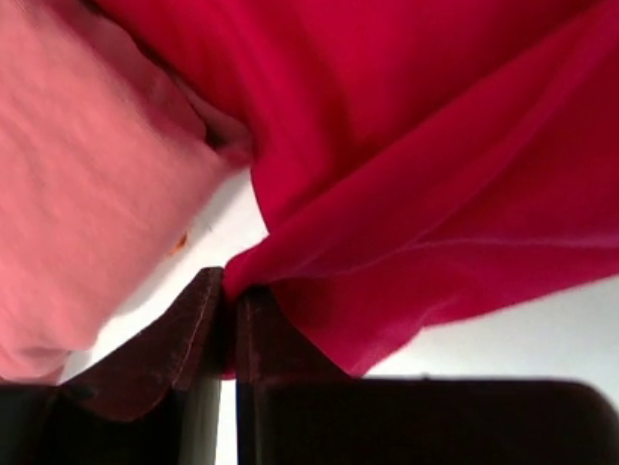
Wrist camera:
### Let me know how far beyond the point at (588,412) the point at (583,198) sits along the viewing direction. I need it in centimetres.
10.1 centimeters, approximately.

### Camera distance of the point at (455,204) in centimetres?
It's about 13.5 centimeters away.

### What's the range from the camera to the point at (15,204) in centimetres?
It's roughly 15.9 centimeters from the lens.

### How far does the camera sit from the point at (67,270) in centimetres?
Estimated at 16.8 centimeters.

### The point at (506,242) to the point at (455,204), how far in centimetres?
1.8 centimeters or so.

